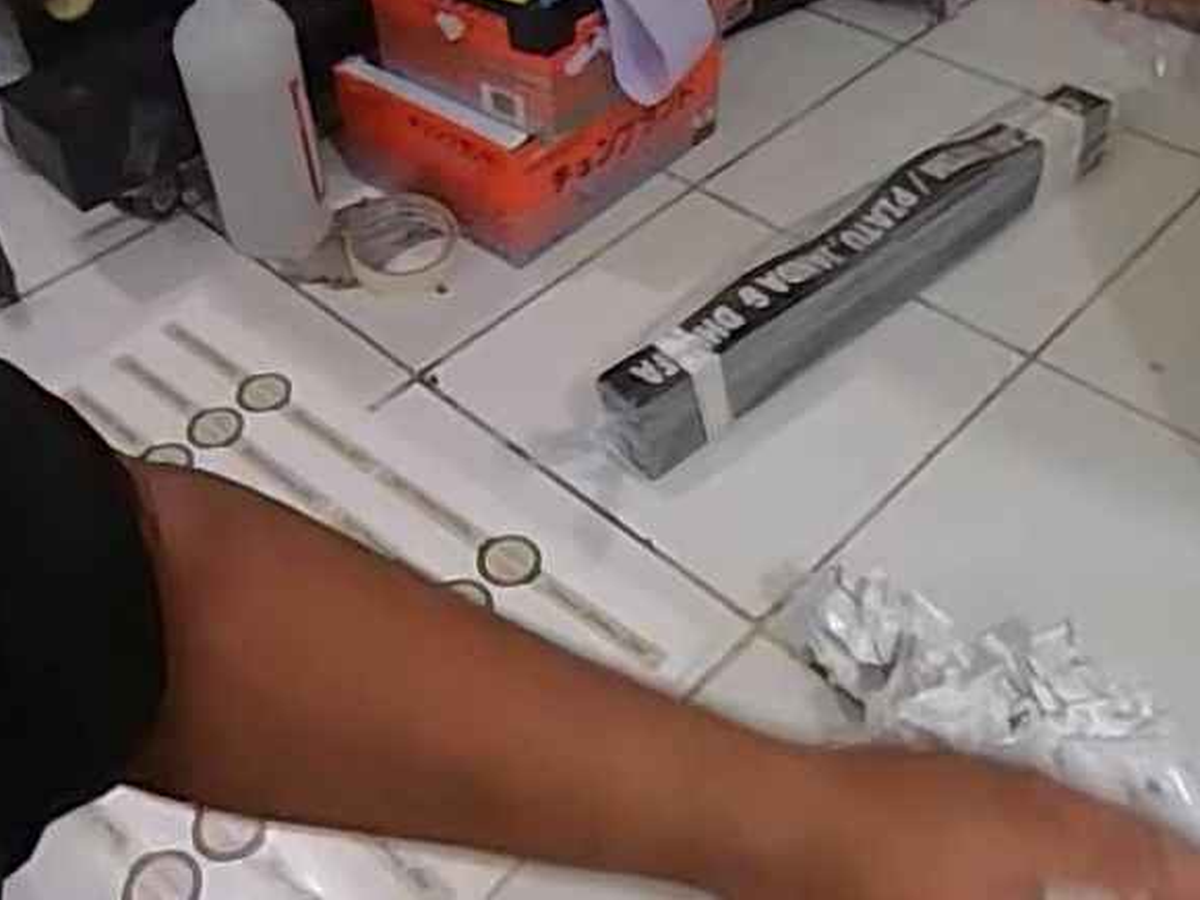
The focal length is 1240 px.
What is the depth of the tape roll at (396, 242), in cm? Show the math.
Opposite edges: (341, 238), (460, 238)
Actual size ≈ 9.2 cm
Size in pixels = 460 - 341 = 119 px
Distance from the camera = focal length * actual size / size in pixels = 1240 * 9.2 / 119 = 95.9 cm
